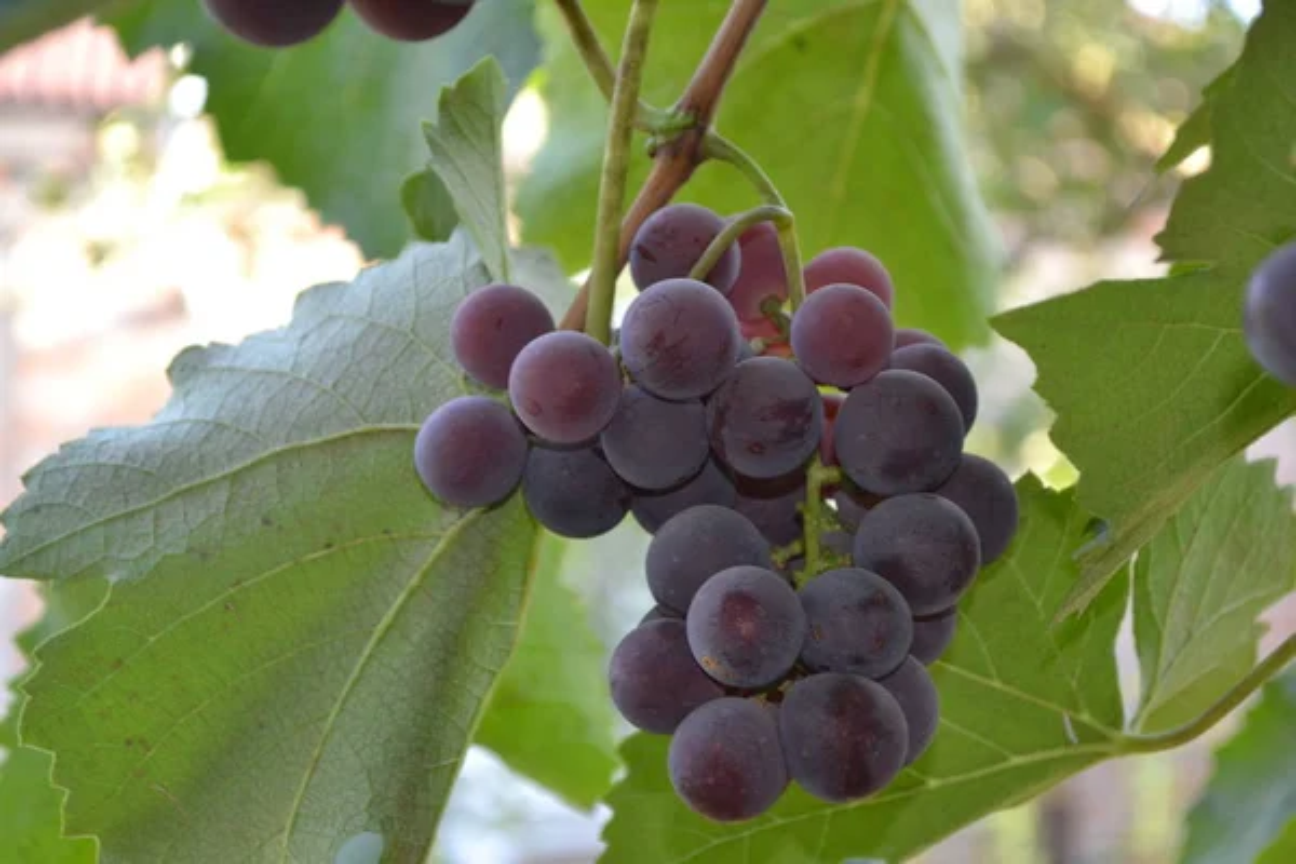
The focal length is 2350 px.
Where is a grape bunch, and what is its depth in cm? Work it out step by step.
Location: (744, 500)
Endpoints: (519, 288), (921, 754)
Size in the image = √((921 - 519)² + (754 - 288)²) = 615 px
Real size ≈ 8.0 cm
Distance = focal length · real size / size in the image = 2350 · 8.0 / 615 = 30.6 cm
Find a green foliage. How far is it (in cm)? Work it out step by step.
Location: (474, 158)
Endpoints: (467, 74), (491, 275)
Size in the image = √((491 - 467)² + (275 - 74)²) = 202 px
Real size ≈ 2.9 cm
Distance = focal length · real size / size in the image = 2350 · 2.9 / 202 = 33.7 cm
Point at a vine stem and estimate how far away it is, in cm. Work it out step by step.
Location: (770, 197)
Endpoints: (716, 132), (804, 299)
Size in the image = √((804 - 716)² + (299 - 132)²) = 189 px
Real size ≈ 2.7 cm
Distance = focal length · real size / size in the image = 2350 · 2.7 / 189 = 33.6 cm
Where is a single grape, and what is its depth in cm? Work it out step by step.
Location: (899, 435)
Endpoints: (834, 443), (962, 424)
Size in the image = √((962 - 834)² + (443 - 424)²) = 129 px
Real size ≈ 1.7 cm
Distance = focal length · real size / size in the image = 2350 · 1.7 / 129 = 31.0 cm
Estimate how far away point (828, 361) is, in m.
0.304
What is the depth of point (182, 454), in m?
0.342
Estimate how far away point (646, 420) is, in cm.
30.4
